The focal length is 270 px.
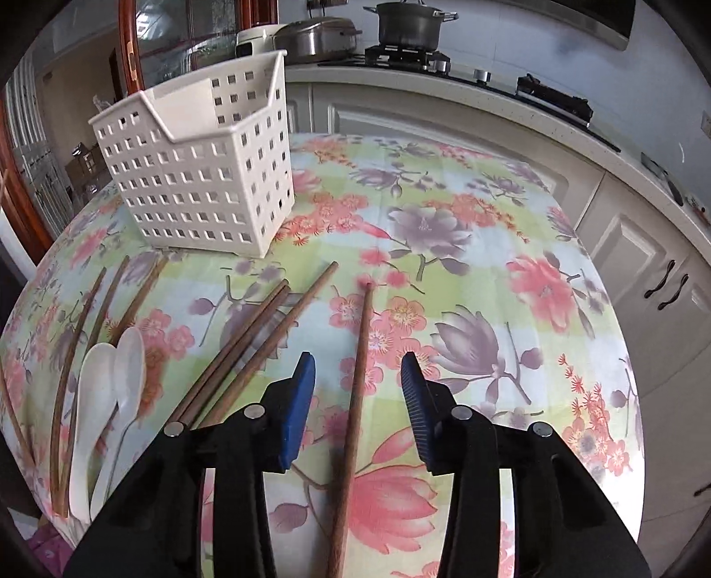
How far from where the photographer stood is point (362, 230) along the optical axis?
9.11 inches

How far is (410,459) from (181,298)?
192 millimetres

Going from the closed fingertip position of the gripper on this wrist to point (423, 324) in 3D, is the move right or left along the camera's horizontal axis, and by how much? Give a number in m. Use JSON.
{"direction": "right", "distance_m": 0.042}

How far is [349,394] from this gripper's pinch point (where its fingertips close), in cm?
2.5

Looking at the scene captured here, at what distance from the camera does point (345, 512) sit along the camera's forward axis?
0.342 ft

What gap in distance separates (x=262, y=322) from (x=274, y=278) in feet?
0.131

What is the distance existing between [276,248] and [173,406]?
144mm

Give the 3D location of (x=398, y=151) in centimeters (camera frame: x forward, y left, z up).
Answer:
(34.8, -5.8, 20.1)

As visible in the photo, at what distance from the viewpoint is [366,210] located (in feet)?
0.821

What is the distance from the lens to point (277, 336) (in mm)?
162

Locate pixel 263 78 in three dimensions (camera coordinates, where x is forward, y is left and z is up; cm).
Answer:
(15.2, 7.2, 16.4)

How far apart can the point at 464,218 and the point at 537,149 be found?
0.356 m

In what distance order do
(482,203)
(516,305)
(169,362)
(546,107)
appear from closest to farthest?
(169,362) → (516,305) → (482,203) → (546,107)

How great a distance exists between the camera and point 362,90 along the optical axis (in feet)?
1.730

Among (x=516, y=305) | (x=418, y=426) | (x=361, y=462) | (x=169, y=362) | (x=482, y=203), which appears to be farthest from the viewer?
(x=482, y=203)

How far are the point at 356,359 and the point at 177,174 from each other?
0.173 metres

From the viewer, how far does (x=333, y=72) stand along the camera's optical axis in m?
0.513

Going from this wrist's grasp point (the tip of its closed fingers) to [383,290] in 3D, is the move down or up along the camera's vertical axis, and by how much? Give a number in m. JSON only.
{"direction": "up", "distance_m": 0.039}

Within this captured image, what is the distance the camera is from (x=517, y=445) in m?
0.064

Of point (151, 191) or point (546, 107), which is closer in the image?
point (151, 191)

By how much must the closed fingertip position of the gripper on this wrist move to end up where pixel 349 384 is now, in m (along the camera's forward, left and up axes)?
(0.019, 0.006, -0.014)

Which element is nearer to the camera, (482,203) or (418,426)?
(418,426)

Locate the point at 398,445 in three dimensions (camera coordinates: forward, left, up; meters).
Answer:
(0.127, -0.022, -0.079)

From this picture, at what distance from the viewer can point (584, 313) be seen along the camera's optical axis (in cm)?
18.1

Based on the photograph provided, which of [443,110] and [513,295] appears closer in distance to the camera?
[513,295]

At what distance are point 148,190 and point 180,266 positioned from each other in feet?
0.243

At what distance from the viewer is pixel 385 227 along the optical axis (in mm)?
234
